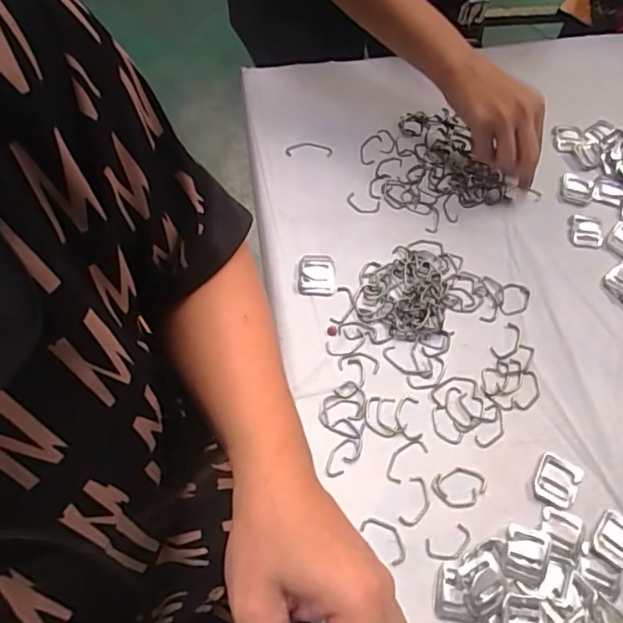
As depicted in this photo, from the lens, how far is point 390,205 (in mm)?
529

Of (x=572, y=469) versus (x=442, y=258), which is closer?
(x=572, y=469)

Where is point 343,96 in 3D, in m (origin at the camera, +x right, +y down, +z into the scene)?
(0.036, -0.239, 0.604)

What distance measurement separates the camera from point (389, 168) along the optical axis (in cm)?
54.8

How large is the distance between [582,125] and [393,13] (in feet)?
0.801

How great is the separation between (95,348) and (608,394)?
0.381 metres

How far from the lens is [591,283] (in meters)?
0.479

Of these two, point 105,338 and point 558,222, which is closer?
point 105,338

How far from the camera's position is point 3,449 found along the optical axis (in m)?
0.244

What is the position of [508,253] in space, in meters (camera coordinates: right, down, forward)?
(0.183, -0.054, 0.495)

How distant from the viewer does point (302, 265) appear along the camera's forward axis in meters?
0.494

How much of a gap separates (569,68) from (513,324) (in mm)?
352

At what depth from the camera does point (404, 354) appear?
17.83 inches

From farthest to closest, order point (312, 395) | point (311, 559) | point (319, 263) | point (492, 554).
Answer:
point (319, 263)
point (312, 395)
point (492, 554)
point (311, 559)

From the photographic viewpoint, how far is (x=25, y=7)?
19.1 cm

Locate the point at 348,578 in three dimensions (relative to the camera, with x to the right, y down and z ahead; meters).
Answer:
(0.017, 0.115, 0.242)

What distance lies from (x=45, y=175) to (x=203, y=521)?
28.0 cm

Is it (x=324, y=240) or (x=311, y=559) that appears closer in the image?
(x=311, y=559)

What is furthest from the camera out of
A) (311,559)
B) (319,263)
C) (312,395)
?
(319,263)

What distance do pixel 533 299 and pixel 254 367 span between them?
0.910 ft

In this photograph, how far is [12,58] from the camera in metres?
0.189

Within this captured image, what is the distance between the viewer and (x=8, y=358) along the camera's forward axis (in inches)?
8.42

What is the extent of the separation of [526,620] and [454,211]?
1.127 ft
